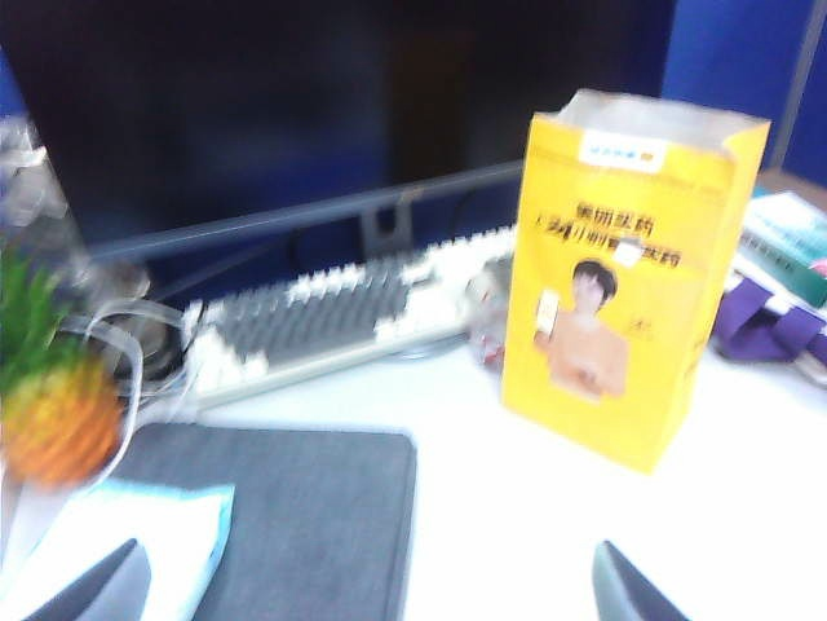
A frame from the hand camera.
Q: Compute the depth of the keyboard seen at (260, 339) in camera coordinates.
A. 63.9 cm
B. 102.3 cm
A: A.
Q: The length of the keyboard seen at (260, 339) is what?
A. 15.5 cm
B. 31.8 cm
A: B.
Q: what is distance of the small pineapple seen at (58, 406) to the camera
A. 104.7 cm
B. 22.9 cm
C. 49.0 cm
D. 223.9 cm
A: C.
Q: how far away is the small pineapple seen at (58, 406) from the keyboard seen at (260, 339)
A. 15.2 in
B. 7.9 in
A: B.
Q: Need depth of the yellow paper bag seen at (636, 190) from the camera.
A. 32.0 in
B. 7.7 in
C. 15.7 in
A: C.
